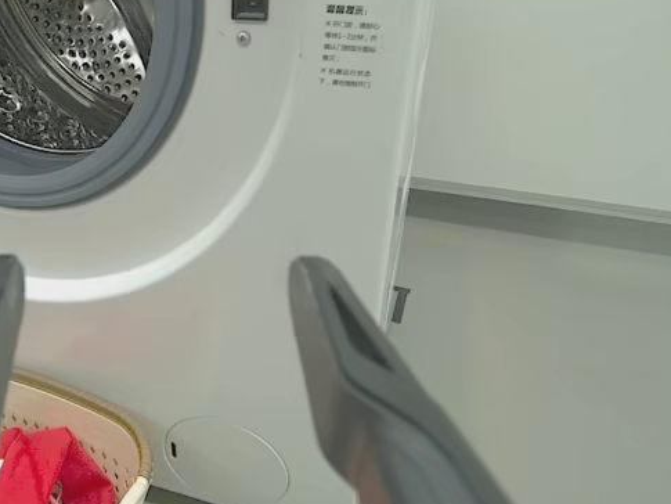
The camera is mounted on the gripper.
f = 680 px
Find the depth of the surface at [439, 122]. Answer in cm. 103.2 cm
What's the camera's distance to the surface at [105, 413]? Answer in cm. 52.8 cm
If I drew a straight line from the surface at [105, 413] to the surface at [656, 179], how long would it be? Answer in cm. 80.6 cm
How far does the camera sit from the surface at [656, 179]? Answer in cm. 103.7 cm
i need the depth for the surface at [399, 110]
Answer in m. 0.397 m
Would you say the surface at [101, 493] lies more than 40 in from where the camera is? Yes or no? no
